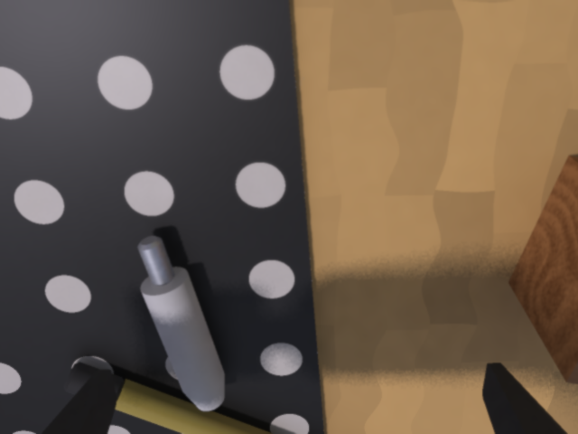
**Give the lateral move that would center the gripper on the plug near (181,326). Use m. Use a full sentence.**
Relative to the jaws, the side-to-side position of the plug near (181,326) is 0.027 metres left.

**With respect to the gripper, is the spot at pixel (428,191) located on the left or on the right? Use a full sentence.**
Horizontally, the spot at pixel (428,191) is offset from the gripper to the right.

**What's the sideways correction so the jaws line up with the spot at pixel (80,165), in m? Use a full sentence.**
Lining my fingers up with the spot at pixel (80,165) takes a sideways move of 0.048 metres left.

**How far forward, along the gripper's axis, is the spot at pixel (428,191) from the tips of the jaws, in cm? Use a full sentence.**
The forward offset of the spot at pixel (428,191) from the gripper's fingertips along the gripper's axis is 1.7 centimetres.

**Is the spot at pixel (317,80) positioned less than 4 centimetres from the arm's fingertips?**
nope

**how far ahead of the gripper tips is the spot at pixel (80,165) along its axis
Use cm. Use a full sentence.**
The approach depth from the fingertips to the spot at pixel (80,165) is about 1.5 centimetres.

